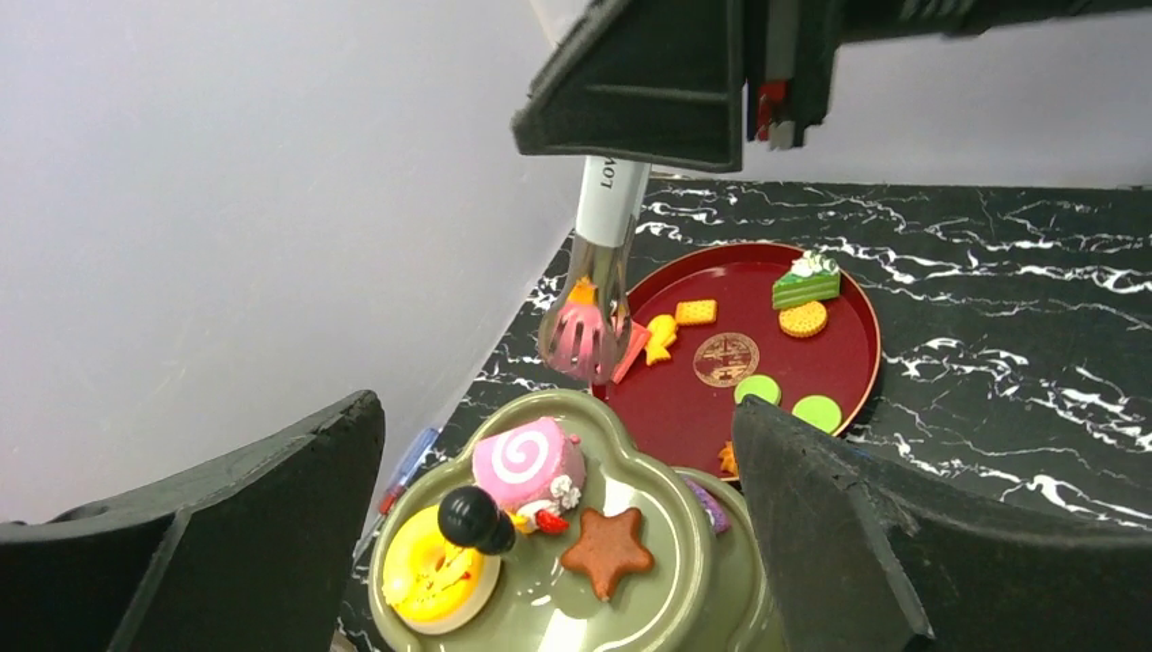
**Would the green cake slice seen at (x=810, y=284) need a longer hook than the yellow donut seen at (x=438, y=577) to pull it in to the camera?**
yes

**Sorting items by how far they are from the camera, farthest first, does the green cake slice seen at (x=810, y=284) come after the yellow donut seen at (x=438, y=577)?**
no

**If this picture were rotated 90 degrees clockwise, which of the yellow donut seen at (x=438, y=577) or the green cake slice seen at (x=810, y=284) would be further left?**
the yellow donut

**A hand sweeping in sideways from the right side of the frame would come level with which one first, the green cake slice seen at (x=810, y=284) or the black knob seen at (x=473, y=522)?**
the green cake slice

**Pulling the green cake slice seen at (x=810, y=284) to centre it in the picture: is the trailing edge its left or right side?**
right

